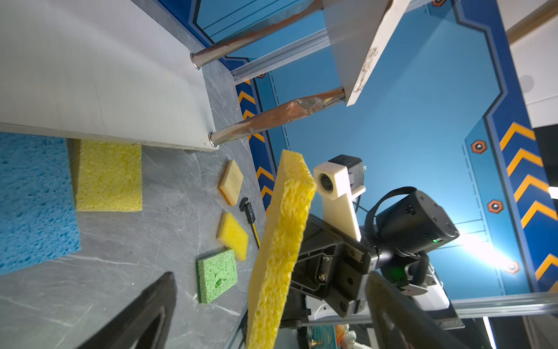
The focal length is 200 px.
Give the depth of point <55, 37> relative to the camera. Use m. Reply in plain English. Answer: Point <55, 37> has a depth from the camera of 0.179 meters.
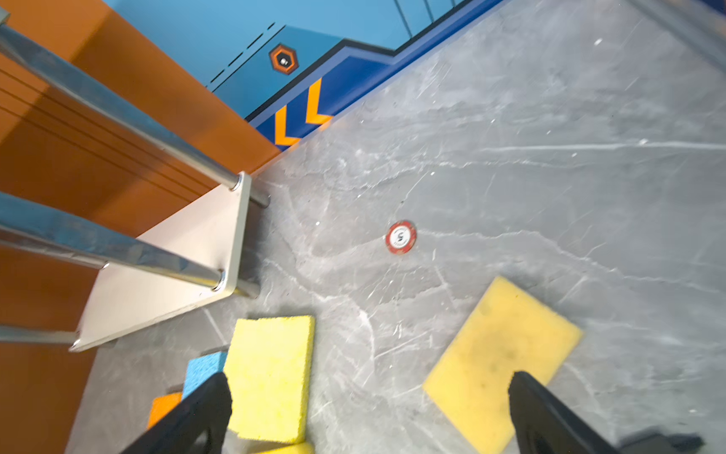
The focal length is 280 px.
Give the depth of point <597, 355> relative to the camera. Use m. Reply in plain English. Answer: Point <597, 355> has a depth from the camera of 0.208 meters.
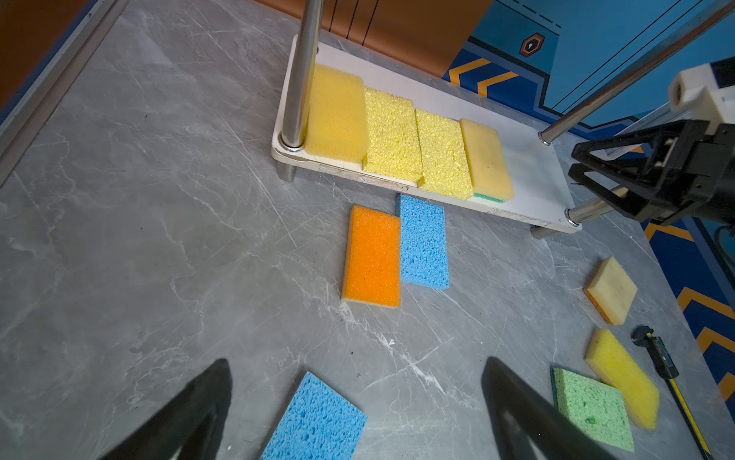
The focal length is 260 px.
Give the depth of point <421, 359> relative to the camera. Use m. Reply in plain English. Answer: Point <421, 359> has a depth from the camera of 0.313 meters.
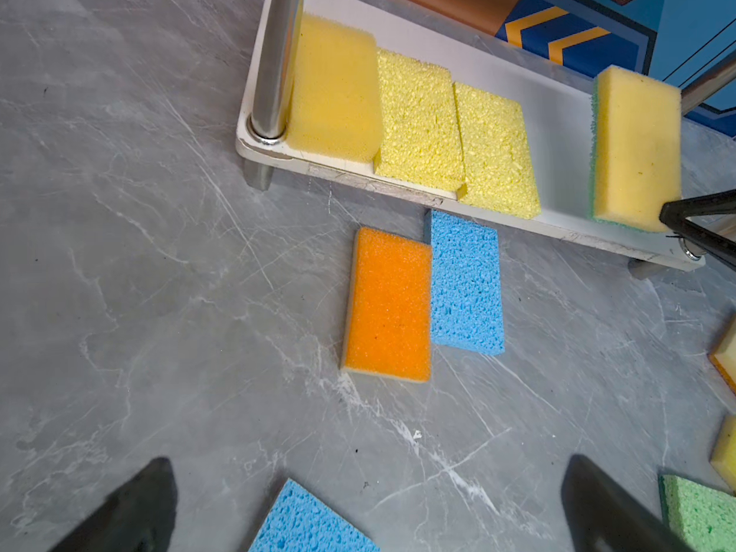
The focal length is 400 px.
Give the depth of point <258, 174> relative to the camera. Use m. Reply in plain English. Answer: Point <258, 174> has a depth from the camera of 0.331 meters.
